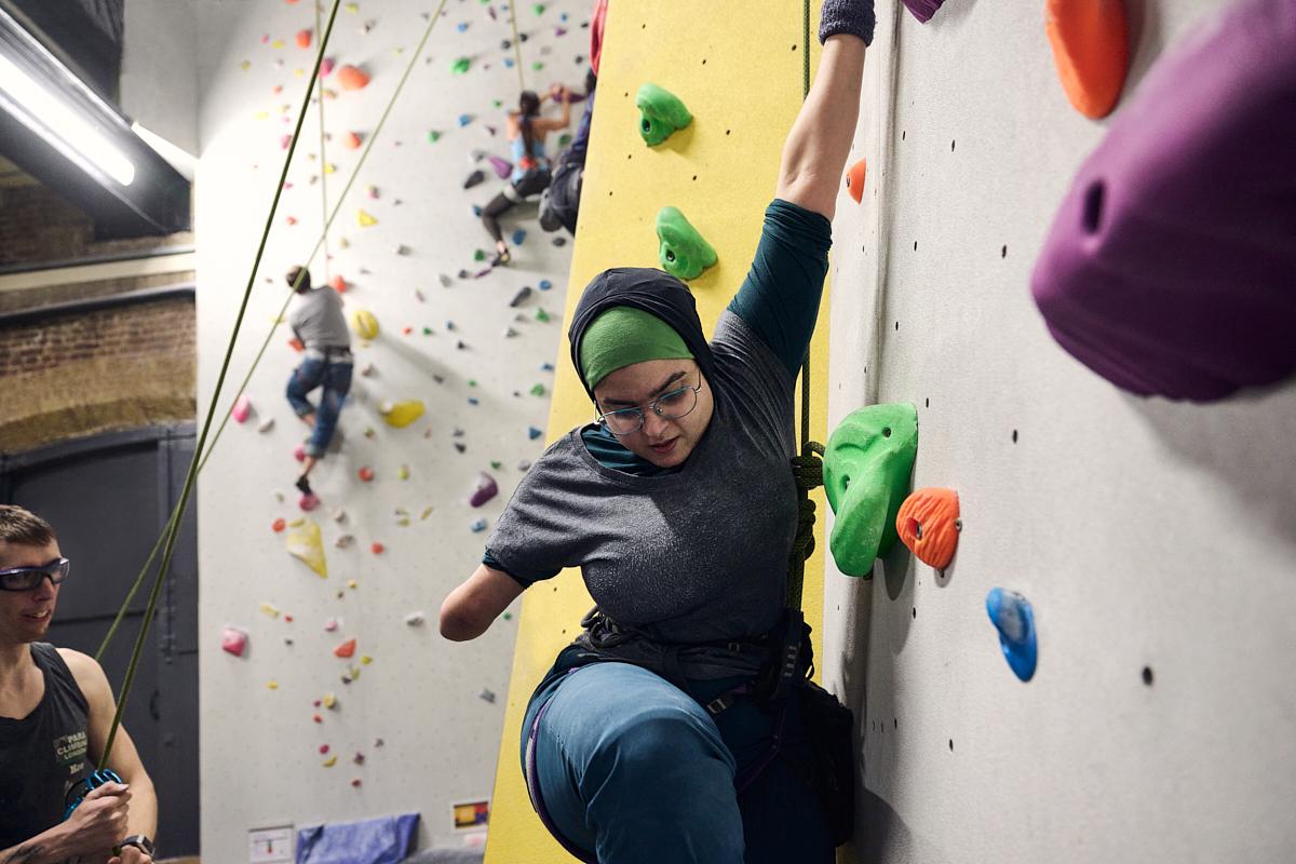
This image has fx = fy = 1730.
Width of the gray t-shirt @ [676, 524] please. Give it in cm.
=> Around 46.0 centimetres
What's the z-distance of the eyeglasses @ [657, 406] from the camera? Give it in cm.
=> Around 229.9 centimetres
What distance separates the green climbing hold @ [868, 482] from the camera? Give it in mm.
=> Around 2188 millimetres
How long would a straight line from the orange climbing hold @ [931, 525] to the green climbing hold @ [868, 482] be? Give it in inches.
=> Around 6.5 inches
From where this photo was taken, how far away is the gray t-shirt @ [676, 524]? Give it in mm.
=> Around 2303 millimetres
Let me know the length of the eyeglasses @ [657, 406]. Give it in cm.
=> Around 14.0 centimetres
